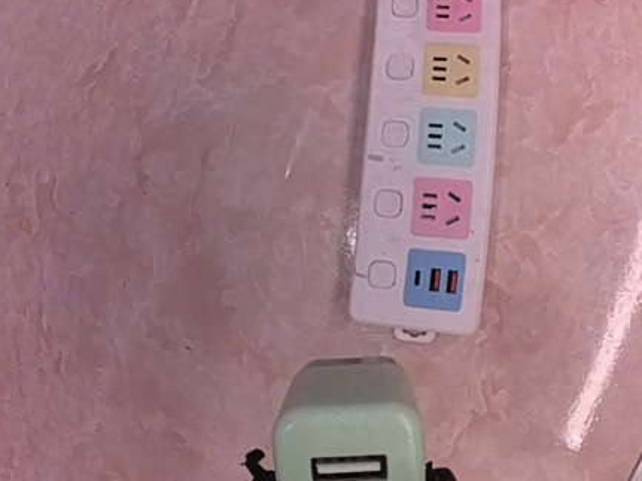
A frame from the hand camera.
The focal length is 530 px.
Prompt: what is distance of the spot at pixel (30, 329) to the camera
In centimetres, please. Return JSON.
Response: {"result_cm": 42.9}

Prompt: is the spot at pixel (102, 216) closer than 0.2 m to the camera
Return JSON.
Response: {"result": false}

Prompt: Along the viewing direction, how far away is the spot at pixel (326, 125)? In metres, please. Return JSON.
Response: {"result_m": 0.350}

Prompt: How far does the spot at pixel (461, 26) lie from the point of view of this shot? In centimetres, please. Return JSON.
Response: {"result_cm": 29.5}

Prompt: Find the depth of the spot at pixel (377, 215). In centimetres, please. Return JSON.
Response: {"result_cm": 30.9}

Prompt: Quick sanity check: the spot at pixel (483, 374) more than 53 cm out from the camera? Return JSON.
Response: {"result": false}

